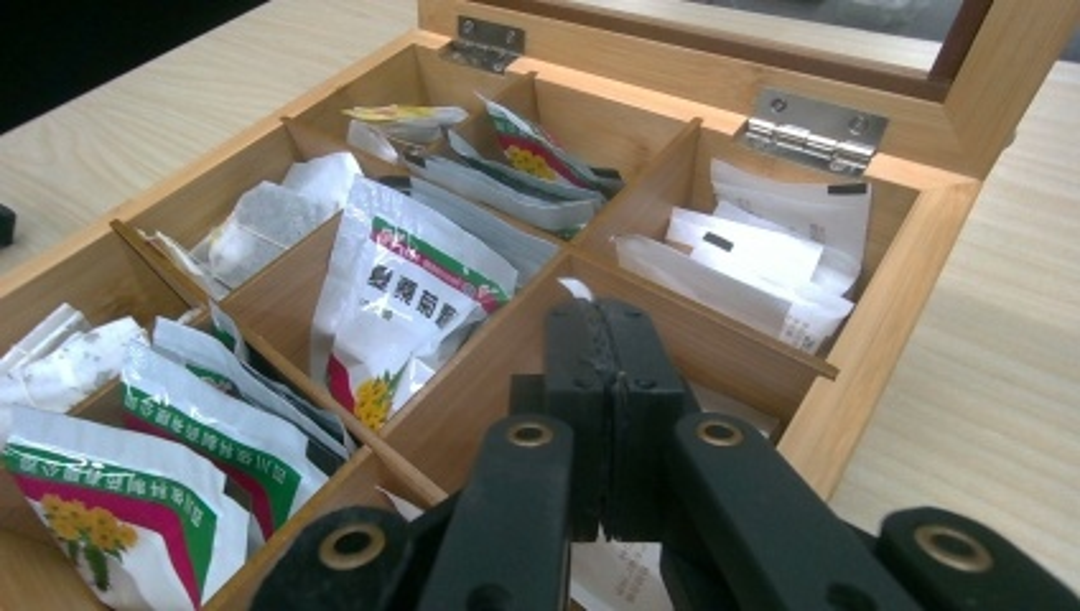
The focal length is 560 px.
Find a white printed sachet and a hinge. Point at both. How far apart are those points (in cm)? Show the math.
White printed sachet: pixel (177, 411), depth ≈ 13.3 cm
Hinge: pixel (824, 133), depth ≈ 16.6 cm
Gap across the image ≈ 19.0 cm
Depth gap = 16.6 - 13.3 = 3.3 cm
Total distance = √(gap across the image² + depth gap²) = √(19.0² + 3.3²) = 19.3 cm
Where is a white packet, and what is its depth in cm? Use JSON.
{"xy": [143, 520], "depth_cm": 12.7}
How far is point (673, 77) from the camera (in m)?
0.19
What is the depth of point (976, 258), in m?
0.22
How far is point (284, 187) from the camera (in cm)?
21.1
